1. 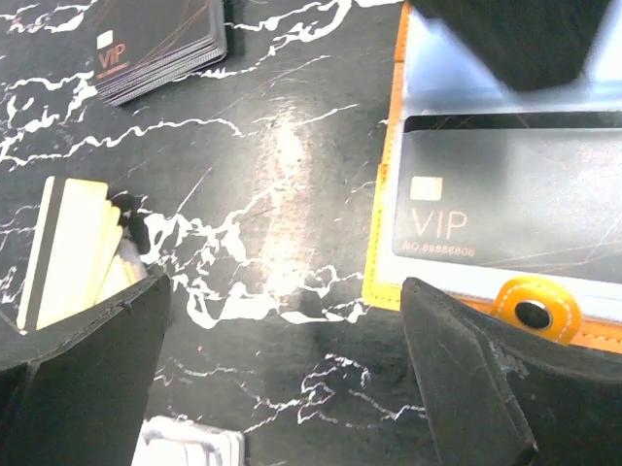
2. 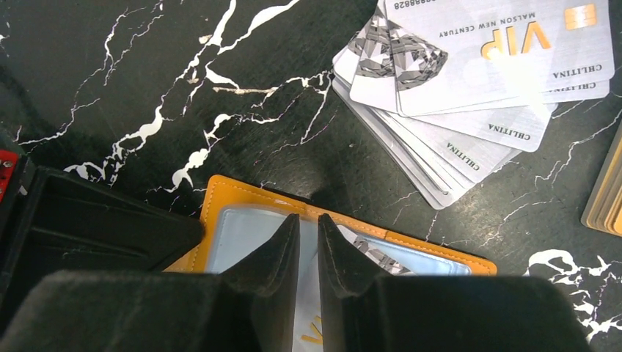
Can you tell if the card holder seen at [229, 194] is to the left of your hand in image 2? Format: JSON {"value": true}
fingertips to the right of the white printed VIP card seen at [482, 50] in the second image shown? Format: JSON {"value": false}
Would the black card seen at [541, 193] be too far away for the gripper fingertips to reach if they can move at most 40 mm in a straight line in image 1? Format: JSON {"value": true}
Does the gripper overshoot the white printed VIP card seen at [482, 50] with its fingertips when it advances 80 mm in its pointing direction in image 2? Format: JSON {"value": true}
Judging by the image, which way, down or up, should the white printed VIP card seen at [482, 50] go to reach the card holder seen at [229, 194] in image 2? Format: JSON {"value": "down"}
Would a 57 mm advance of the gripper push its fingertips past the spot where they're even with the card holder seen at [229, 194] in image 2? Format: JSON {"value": true}
